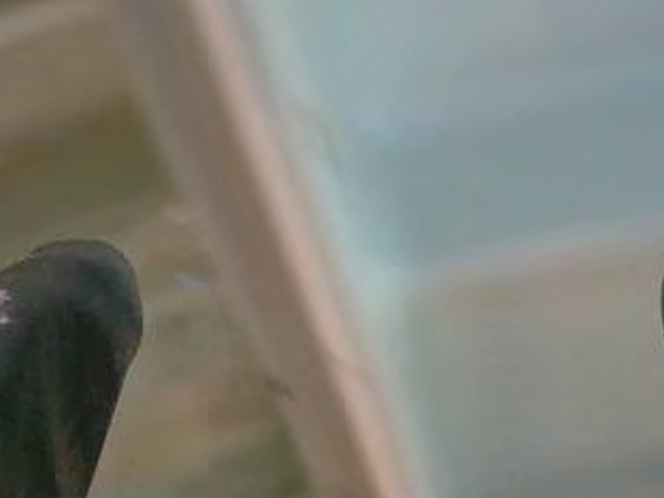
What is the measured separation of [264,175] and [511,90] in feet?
0.355

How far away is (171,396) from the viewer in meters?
0.575

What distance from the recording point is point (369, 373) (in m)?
0.276

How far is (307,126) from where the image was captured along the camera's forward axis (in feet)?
0.724

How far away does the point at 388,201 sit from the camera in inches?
10.69

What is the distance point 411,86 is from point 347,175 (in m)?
0.058

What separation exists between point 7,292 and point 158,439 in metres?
0.546

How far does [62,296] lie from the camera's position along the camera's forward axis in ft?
0.271

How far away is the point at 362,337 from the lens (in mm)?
263

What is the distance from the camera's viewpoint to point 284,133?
0.216 m

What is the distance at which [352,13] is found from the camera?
266 millimetres

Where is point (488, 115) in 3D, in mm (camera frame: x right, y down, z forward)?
(53, -45, 293)

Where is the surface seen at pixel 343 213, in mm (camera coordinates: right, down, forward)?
(3, -10, 240)

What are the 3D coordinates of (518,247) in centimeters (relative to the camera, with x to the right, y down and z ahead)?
(5.7, 0.0, 26.6)

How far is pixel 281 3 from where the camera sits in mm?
206
